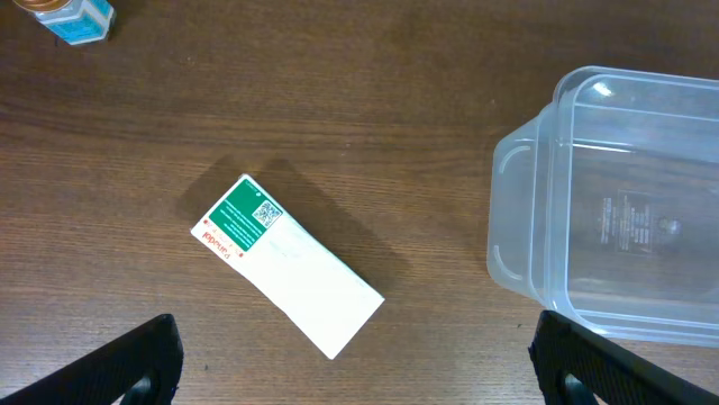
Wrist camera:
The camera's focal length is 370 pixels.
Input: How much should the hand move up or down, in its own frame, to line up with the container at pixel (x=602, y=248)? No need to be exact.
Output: 80 mm down.
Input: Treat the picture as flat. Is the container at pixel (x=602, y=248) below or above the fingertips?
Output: Above.
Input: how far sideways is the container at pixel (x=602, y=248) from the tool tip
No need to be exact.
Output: 185 mm to the right.
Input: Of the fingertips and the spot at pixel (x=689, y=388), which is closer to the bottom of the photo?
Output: The spot at pixel (x=689, y=388).
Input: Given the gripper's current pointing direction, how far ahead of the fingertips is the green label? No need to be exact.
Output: ~132 mm.
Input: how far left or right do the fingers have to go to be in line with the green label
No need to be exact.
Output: 72 mm to the left.
